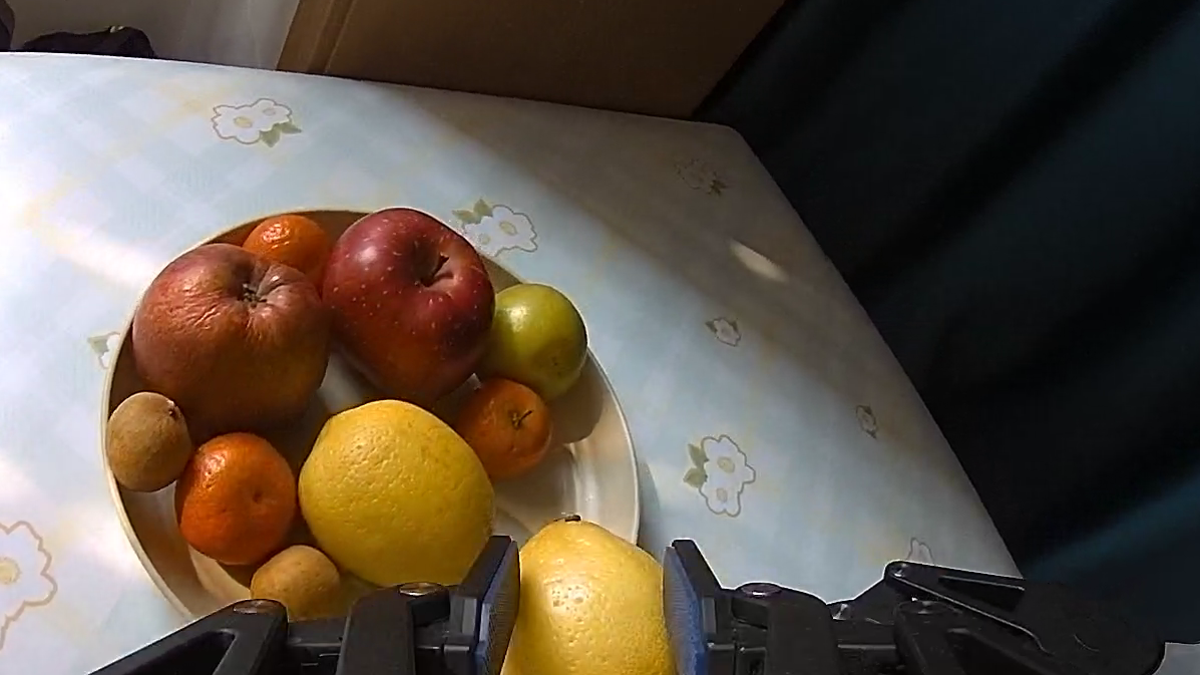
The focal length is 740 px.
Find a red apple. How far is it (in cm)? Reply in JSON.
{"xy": [409, 291], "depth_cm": 23.1}
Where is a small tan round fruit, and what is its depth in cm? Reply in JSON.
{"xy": [147, 435], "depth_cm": 17.0}
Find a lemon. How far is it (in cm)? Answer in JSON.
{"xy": [398, 498], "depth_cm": 19.4}
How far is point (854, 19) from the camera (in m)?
0.497
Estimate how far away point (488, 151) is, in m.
0.398
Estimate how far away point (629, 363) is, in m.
0.350
